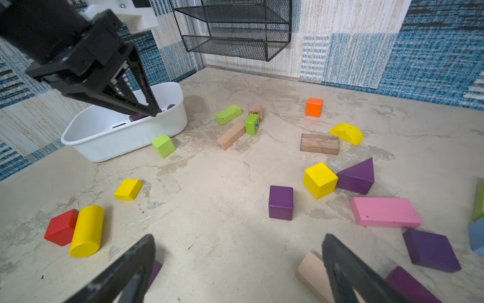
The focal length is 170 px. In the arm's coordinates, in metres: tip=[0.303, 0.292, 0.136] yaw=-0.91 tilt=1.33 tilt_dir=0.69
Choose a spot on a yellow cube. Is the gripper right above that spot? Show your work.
Yellow cube: at (320, 181)
Where the gripper would land: (257, 300)
Gap right in the picture ≈ 0.094 m
Gap up in the picture ≈ 0.106 m
Picture right, in the arm's axes = (cos(yaw), sin(yaw)) = (cos(-0.91), sin(-0.91)) = (0.614, -0.790)
Picture up, in the arm's axes = (-sin(yaw), cos(yaw)) = (0.790, 0.614)
Move = gap right × picture right + gap up × picture up = 0.094 × (0.614, -0.790) + 0.106 × (0.790, 0.614) = (0.141, -0.009) m
Target = tip + move = (0.303, 0.292) + (0.141, -0.009) = (0.444, 0.283) m
Distance to move = √(0.141² + (-0.009)²) = 0.141 m
Lined up (within 0.02 m)? 0.141 ≥ 0.02, so no
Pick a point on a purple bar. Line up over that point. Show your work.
Purple bar: at (409, 285)
Where the gripper would land: (257, 300)
Gap right in the picture ≈ 0.138 m
Gap up in the picture ≈ 0.004 m
Picture right, in the arm's axes = (cos(yaw), sin(yaw)) = (cos(-0.91), sin(-0.91)) = (0.614, -0.790)
Picture up, in the arm's axes = (-sin(yaw), cos(yaw)) = (0.790, 0.614)
Move = gap right × picture right + gap up × picture up = 0.138 × (0.614, -0.790) + 0.004 × (0.790, 0.614) = (0.088, -0.107) m
Target = tip + move = (0.303, 0.292) + (0.088, -0.107) = (0.391, 0.185) m
Distance to move = √(0.088² + (-0.107)²) = 0.139 m
Lined up to begin with (within 0.02 m)? 0.139 ≥ 0.02, so no
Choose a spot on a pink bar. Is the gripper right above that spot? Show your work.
Pink bar: at (385, 212)
Where the gripper would land: (257, 300)
Gap right in the picture ≈ 0.155 m
Gap up in the picture ≈ 0.068 m
Picture right, in the arm's axes = (cos(yaw), sin(yaw)) = (cos(-0.91), sin(-0.91)) = (0.614, -0.790)
Picture up, in the arm's axes = (-sin(yaw), cos(yaw)) = (0.790, 0.614)
Move = gap right × picture right + gap up × picture up = 0.155 × (0.614, -0.790) + 0.068 × (0.790, 0.614) = (0.149, -0.081) m
Target = tip + move = (0.303, 0.292) + (0.149, -0.081) = (0.452, 0.211) m
Distance to move = √(0.149² + (-0.081)²) = 0.170 m
Lined up (within 0.02 m)? 0.170 ≥ 0.02, so no
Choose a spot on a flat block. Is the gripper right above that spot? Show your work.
Flat block: at (430, 249)
Where the gripper would land: (257, 300)
Gap right in the picture ≈ 0.176 m
Gap up in the picture ≈ 0.031 m
Picture right, in the arm's axes = (cos(yaw), sin(yaw)) = (cos(-0.91), sin(-0.91)) = (0.614, -0.790)
Picture up, in the arm's axes = (-sin(yaw), cos(yaw)) = (0.790, 0.614)
Move = gap right × picture right + gap up × picture up = 0.176 × (0.614, -0.790) + 0.031 × (0.790, 0.614) = (0.133, -0.120) m
Target = tip + move = (0.303, 0.292) + (0.133, -0.120) = (0.436, 0.172) m
Distance to move = √(0.133² + (-0.120)²) = 0.179 m
Lined up (within 0.02 m)? 0.179 ≥ 0.02, so no
